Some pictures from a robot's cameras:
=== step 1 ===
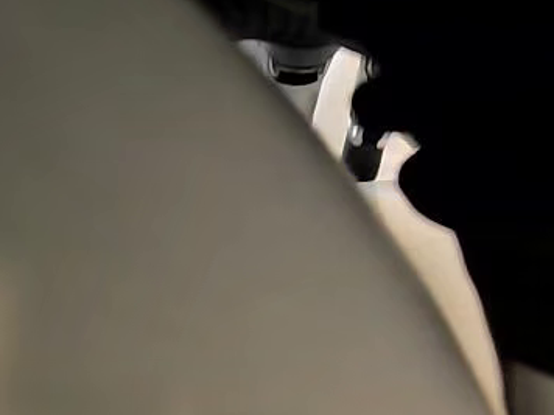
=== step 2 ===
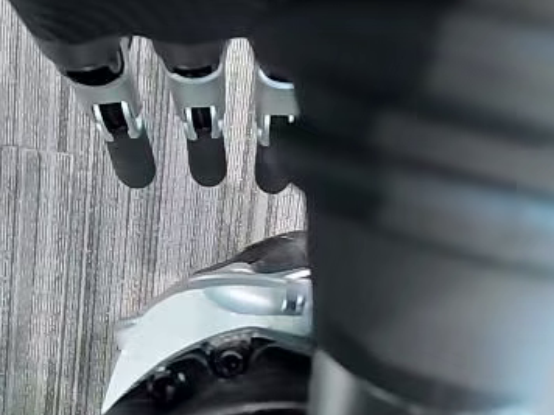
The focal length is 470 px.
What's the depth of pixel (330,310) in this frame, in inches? Approx. 2.6 in.
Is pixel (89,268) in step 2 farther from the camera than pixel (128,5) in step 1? Yes.
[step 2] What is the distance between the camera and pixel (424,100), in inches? Approx. 2.1 in.
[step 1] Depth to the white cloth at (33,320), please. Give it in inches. Approx. 2.2 in.
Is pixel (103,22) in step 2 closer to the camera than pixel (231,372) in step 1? No.
